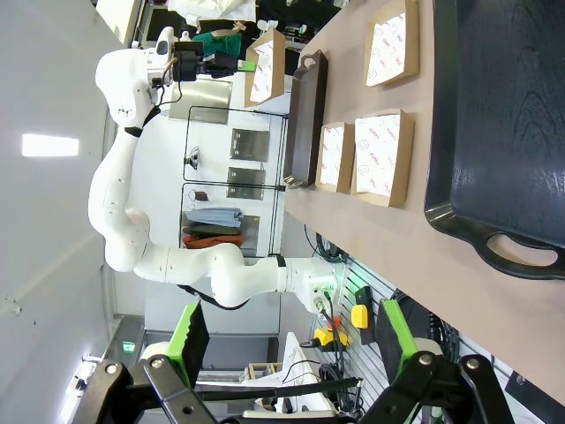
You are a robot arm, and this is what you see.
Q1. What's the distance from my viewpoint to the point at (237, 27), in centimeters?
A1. approximately 234.7 cm

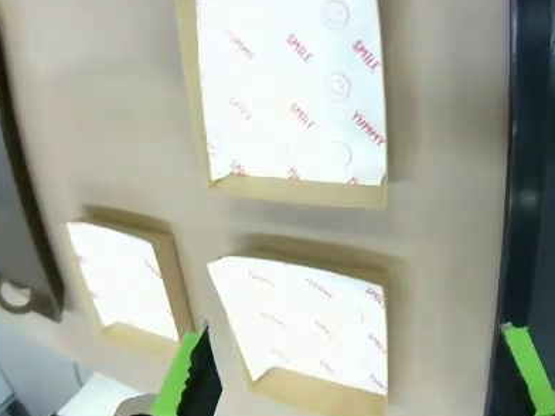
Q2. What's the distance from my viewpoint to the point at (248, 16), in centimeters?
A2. approximately 31.1 cm

